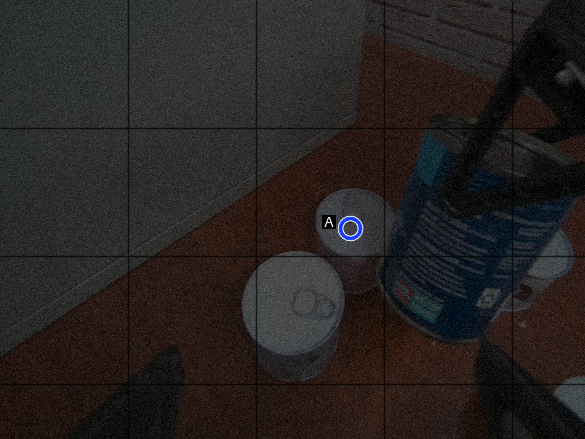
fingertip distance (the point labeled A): 6.9 inches
